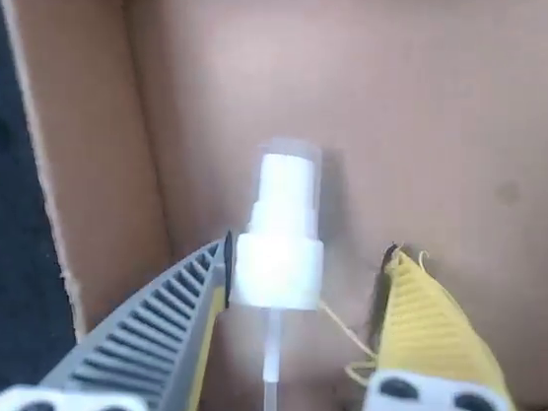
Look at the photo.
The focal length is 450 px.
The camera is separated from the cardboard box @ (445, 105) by five inches.
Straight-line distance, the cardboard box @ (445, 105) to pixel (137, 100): three inches.
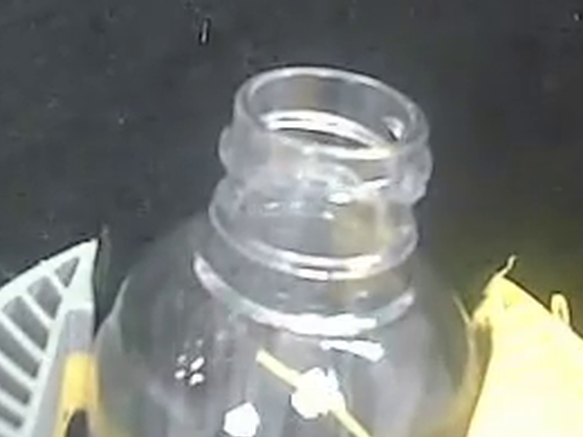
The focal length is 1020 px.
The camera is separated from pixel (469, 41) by seven inches.
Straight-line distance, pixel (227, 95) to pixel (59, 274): two inches.
